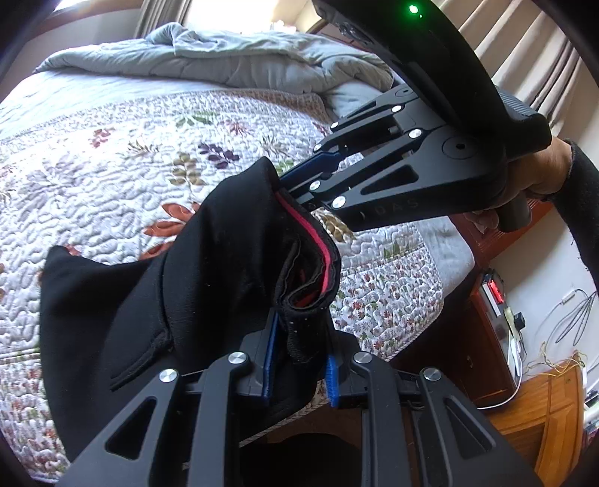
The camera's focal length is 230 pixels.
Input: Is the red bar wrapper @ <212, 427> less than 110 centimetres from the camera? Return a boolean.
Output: I don't see the red bar wrapper anywhere in the frame.
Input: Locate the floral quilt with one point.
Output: <124, 161>
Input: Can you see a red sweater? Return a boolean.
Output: false
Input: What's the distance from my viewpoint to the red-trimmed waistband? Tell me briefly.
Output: The distance between the lens and the red-trimmed waistband is 11.5 centimetres.
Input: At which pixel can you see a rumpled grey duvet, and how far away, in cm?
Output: <243, 64>, 56.0 centimetres
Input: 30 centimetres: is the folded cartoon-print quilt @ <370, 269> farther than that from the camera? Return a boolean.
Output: I can't spot any folded cartoon-print quilt.
